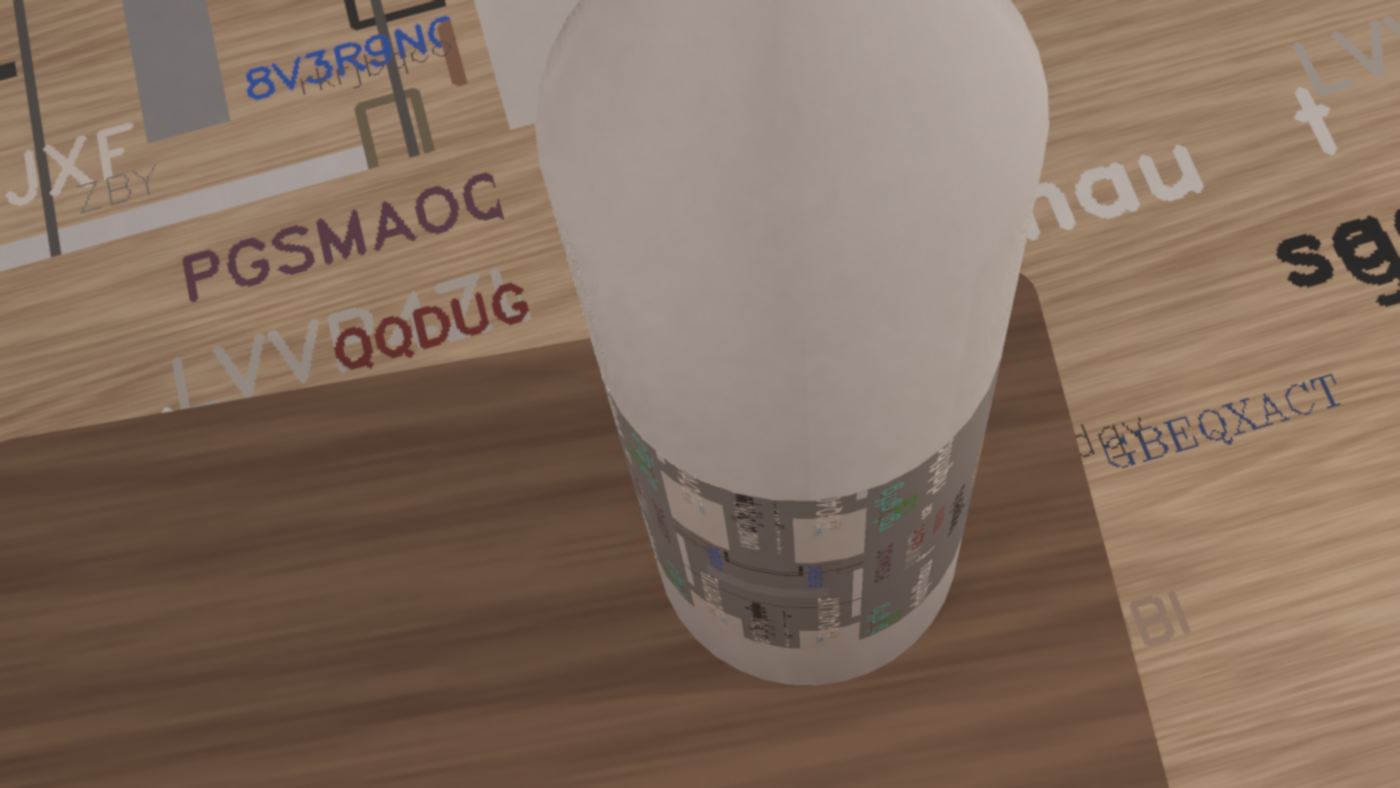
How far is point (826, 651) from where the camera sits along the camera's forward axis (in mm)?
466

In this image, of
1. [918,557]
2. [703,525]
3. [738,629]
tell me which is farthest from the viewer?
[738,629]

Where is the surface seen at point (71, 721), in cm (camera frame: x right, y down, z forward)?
(-18.1, 9.5, 50.9)

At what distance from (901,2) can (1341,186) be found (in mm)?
339

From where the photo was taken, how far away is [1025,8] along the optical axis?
58.3 centimetres

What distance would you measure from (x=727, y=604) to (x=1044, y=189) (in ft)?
0.64

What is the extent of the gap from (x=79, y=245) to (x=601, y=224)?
13.37 inches

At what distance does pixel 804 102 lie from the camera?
25.8 cm

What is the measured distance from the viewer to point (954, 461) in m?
0.38

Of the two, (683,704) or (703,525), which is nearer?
(703,525)

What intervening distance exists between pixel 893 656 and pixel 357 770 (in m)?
0.15

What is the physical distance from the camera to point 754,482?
350 millimetres

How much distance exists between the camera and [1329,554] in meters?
0.50

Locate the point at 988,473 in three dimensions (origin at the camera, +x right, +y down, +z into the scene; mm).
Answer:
(85, 23, 520)

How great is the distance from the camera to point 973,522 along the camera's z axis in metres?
0.51

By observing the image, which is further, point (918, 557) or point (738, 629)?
point (738, 629)

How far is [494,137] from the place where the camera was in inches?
22.74

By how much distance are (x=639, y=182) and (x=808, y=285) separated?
3.1 centimetres

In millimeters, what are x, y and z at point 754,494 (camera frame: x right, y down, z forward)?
(11, 20, 357)

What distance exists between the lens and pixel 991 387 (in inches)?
14.52

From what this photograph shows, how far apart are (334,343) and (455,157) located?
0.244 feet

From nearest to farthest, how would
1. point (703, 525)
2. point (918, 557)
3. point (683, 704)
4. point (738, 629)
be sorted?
point (703, 525), point (918, 557), point (738, 629), point (683, 704)

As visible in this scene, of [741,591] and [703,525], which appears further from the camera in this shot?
[741,591]
